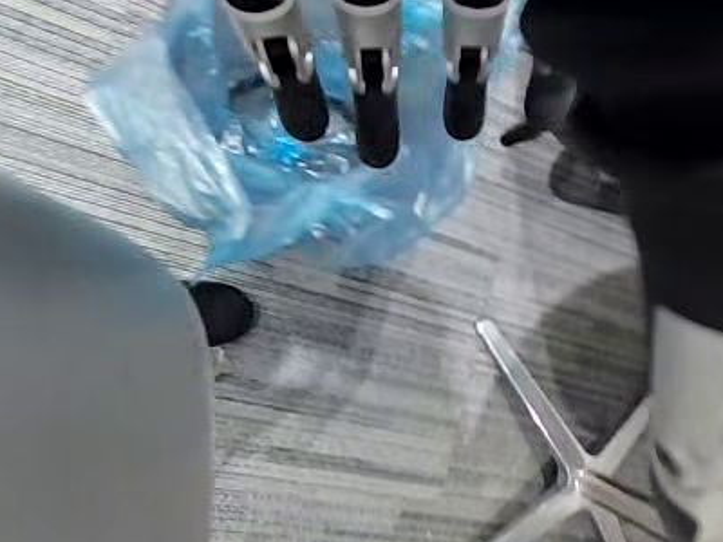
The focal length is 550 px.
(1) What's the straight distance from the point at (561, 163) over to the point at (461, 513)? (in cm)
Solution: 45.7 centimetres
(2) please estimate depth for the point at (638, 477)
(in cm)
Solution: 71.7 centimetres
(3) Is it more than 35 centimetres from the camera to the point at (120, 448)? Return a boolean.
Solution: false
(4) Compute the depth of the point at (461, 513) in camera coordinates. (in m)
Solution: 0.654 metres
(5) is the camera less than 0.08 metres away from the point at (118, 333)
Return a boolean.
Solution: false
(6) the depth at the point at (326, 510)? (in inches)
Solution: 24.0 inches
